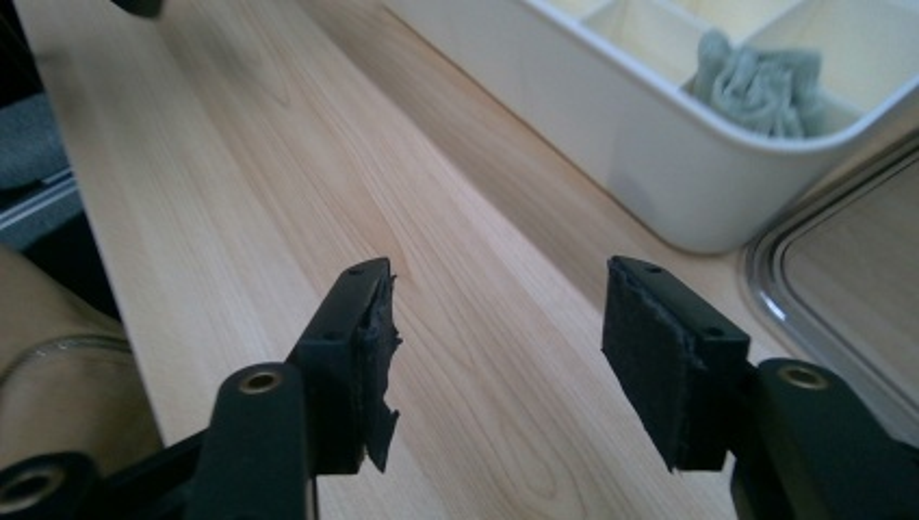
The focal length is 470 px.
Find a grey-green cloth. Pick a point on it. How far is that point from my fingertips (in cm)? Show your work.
Where the fingertips would meet: pixel (496, 287), depth ≈ 11.2 cm
Grey-green cloth: pixel (757, 85), depth ≈ 16.8 cm
Ahead = object depth - fingertip depth = 16.8 - 11.2 = 5.6 cm
Right of the fingertips ≈ 9.9 cm
Down from the fingertips ≈ -6.9 cm
Straight-line distance = √(ahead² + right² + down²) = √(5.6² + 9.9² + (-6.9)²) = 13.3 cm
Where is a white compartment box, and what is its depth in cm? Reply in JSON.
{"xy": [586, 61], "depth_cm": 16.9}
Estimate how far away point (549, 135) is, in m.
0.229
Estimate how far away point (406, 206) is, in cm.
23.2
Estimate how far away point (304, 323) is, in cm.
20.8
